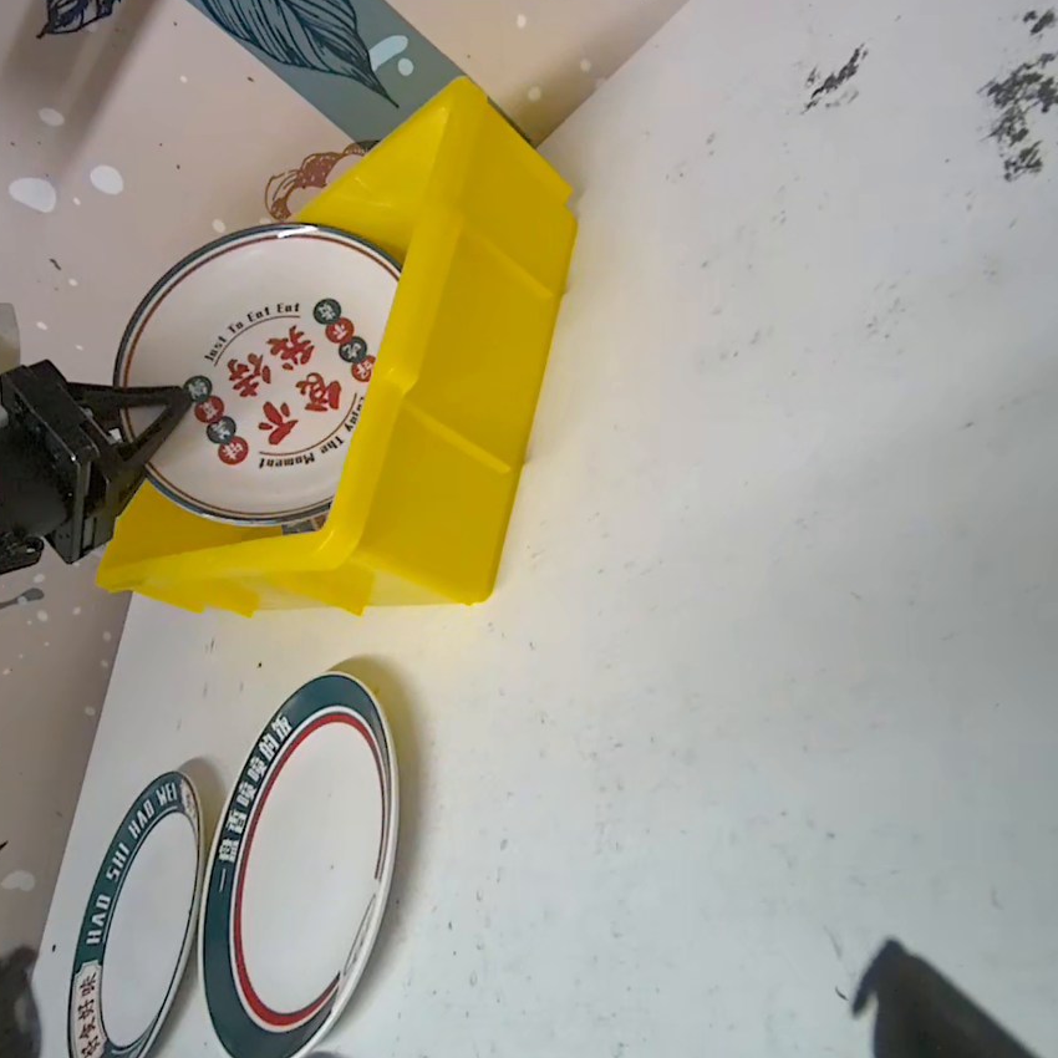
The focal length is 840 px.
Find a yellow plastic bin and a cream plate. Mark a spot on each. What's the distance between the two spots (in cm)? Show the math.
Yellow plastic bin: pixel (456, 202), depth: about 38.9 cm
Cream plate: pixel (257, 326), depth: about 53.3 cm
Offset across the image: about 12.9 cm
Depth offset = 53.3 - 38.9 = 14.4 cm
Straight-line distance = sqrt(offset across the image^2 + depth offset^2) = sqrt(12.9^2 + 14.4^2) = 19.3 cm
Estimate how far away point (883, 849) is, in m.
0.233
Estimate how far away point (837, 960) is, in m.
0.232
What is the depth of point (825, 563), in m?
0.278
